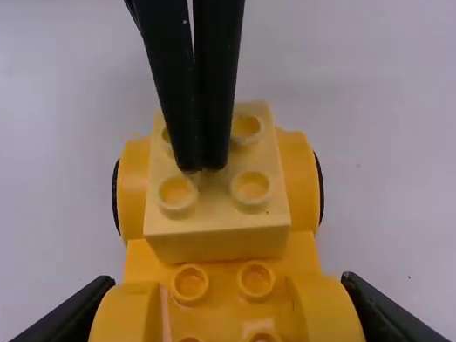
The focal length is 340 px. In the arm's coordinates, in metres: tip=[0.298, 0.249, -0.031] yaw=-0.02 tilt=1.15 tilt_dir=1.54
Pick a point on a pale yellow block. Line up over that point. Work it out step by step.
Pale yellow block: pixel (217, 244)
Going straight down, the gripper lands at: (226, 293)
Error right in the image ≈ -0.002 m
Error up in the image ≈ 0.005 m
Image right, in the arm's axes = (cos(yaw), sin(yaw)) = (cos(-0.02), sin(-0.02)) = (1.000, -0.020)
Image up, in the arm's axes = (-sin(yaw), cos(yaw)) = (0.020, 1.000)
Move = error right · image right + error up · image up = -0.002 · (1.000, -0.020) + 0.005 · (0.020, 1.000) = (-0.002, 0.005) m
Target = tip + move = (0.298, 0.249) + (-0.002, 0.005) = (0.296, 0.254) m
Distance to move = √((-0.002)² + 0.005²) = 0.005 m
Lined up before moving (within 0.02 m)? 0.005 < 0.02, so yes
